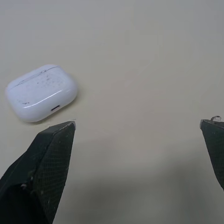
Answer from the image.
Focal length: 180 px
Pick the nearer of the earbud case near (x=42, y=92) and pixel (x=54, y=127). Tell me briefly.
Pixel (x=54, y=127) is closer.
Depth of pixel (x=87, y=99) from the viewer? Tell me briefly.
Its depth is about 15.3cm.
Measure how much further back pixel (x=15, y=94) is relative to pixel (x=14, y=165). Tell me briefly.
My estimate is 7.7cm.
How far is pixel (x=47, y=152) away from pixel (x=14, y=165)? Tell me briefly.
About 1.1cm apart.
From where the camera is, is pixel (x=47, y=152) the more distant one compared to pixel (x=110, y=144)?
Nope
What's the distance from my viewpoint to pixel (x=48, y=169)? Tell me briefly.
Around 6.7cm.
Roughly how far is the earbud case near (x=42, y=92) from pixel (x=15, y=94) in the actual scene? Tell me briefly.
That's roughly 2.0cm.
